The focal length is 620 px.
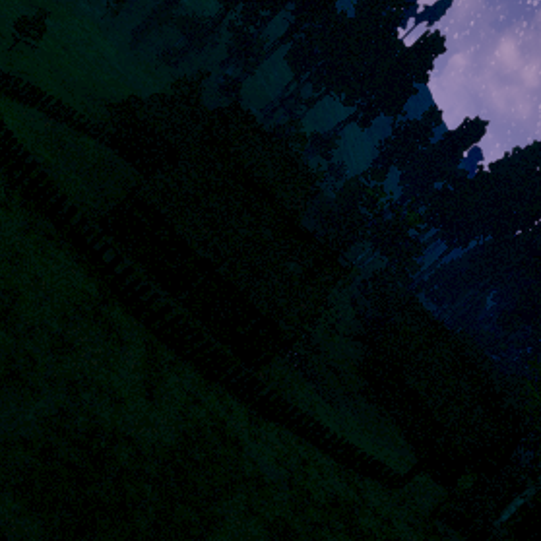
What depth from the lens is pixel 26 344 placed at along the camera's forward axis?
19206mm

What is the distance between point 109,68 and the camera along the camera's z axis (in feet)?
200

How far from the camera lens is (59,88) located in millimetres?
46078

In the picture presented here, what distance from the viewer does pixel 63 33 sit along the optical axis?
57.7 m

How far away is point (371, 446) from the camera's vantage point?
141 ft

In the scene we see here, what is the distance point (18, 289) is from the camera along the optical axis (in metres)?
20.6

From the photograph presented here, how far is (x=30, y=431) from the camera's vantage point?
696 inches

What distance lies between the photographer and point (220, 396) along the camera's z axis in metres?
27.2
